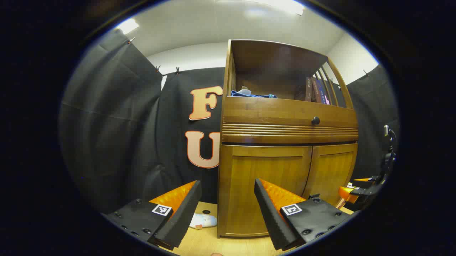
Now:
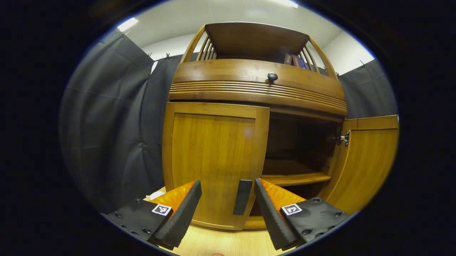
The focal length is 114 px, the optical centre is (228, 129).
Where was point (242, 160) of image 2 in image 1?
[293, 182]
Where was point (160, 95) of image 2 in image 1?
[176, 116]
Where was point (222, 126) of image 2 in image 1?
[283, 162]
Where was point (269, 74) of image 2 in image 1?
[314, 119]
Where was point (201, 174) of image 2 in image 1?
hidden
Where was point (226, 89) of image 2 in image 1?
[286, 134]
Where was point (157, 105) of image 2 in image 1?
[175, 126]
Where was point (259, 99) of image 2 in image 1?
[307, 140]
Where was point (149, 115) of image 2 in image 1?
[166, 136]
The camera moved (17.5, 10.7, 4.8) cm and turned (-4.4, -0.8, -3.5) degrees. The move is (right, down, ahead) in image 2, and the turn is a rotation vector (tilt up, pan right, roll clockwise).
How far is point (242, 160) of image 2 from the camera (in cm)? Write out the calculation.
In image 1: (293, 182)
Lens distortion: too large to triangulate
Depth ≈ 25.5 cm
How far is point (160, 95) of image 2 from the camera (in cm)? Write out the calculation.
In image 1: (176, 116)
Lens distortion: too large to triangulate
Depth ≈ 80.8 cm
